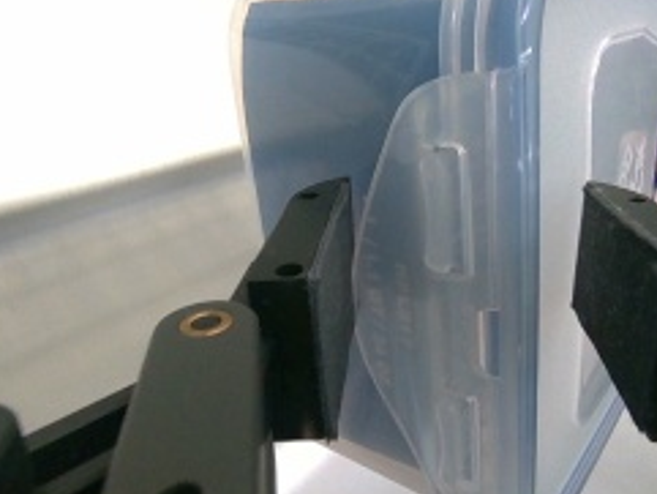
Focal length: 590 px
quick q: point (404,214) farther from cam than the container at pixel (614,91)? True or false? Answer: false
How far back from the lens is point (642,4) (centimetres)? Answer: 15.8 cm
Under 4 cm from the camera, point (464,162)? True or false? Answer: false
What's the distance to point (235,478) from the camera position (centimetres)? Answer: 5.5 cm
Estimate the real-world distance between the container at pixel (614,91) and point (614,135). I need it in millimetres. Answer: 13 mm
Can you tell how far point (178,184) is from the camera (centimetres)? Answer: 42.7 cm
